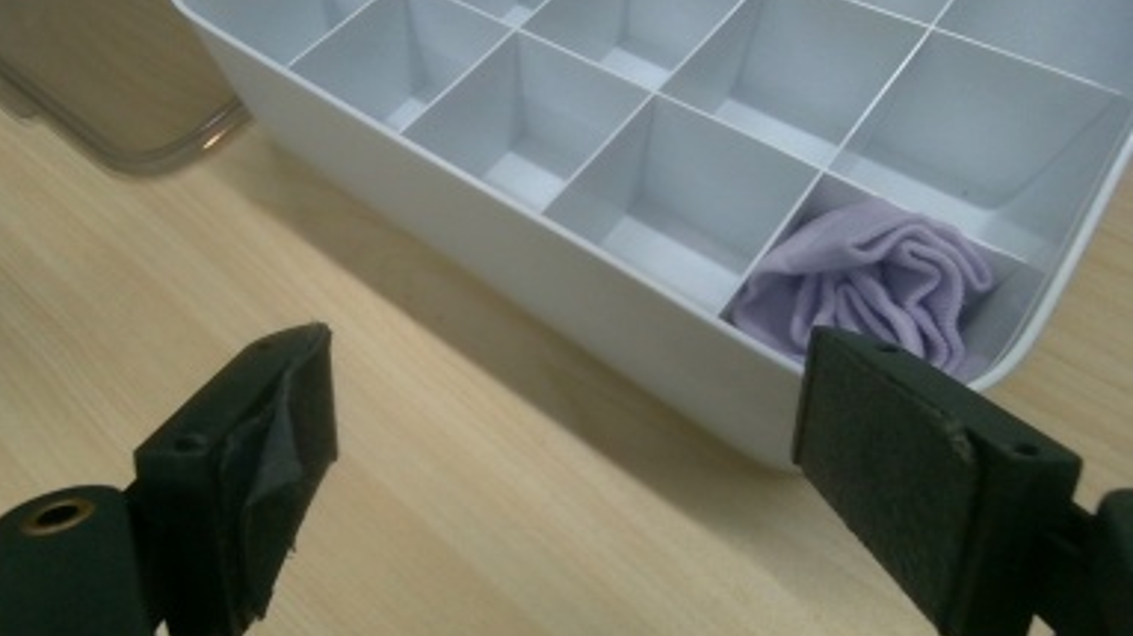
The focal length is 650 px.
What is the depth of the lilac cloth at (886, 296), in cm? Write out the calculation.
Real size: about 5.1 cm
Opposite edges: (770, 252), (958, 324)
Size in pixels = sqrt((958 - 770)^2 + (324 - 252)^2) = 201 px
Depth = focal length * real size / size in pixels = 650 * 5.1 / 201 = 16.5 cm
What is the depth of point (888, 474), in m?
0.078
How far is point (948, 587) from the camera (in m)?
0.069
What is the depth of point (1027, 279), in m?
0.168
